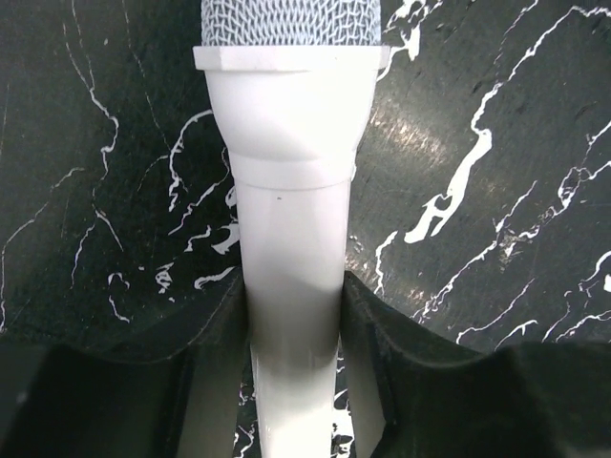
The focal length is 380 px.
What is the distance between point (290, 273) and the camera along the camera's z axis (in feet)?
0.36

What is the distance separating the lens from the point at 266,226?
10.7 cm

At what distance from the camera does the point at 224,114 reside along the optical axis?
9.5 cm

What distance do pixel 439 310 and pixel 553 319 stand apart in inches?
2.50

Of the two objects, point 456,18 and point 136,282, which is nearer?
point 456,18

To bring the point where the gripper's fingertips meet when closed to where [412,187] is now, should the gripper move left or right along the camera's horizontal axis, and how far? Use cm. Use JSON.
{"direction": "right", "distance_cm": 4.7}

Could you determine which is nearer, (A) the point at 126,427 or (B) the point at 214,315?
(A) the point at 126,427

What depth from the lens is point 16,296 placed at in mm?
142

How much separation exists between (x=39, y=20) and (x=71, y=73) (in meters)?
0.02

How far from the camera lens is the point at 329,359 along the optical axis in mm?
131

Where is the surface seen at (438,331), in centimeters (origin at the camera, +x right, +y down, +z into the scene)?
(6.7, 4.7, 17.8)

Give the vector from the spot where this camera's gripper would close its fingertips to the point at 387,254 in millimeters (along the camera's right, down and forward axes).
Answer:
(39, -9, 8)

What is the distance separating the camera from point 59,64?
115 millimetres

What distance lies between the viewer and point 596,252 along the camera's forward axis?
0.17 meters

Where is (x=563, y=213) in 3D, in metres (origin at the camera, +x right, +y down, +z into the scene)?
(0.116, -0.008, 0.161)

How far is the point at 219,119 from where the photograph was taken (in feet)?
0.32

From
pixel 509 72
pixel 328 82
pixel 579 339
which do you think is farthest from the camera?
pixel 579 339

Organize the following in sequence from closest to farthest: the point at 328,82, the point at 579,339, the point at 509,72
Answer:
the point at 328,82 < the point at 509,72 < the point at 579,339

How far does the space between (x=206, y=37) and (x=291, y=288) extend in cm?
7.2

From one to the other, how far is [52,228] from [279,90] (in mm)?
103

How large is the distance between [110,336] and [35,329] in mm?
28

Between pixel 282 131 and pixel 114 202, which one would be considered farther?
pixel 114 202

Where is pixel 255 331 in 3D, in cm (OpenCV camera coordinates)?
(-1.5, 3.4, 12.8)

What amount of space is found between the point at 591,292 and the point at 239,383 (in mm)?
175

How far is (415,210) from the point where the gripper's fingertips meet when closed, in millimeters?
56

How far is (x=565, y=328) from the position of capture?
0.19 meters

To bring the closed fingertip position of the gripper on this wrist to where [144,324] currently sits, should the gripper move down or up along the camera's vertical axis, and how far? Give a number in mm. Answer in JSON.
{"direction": "down", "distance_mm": 20}
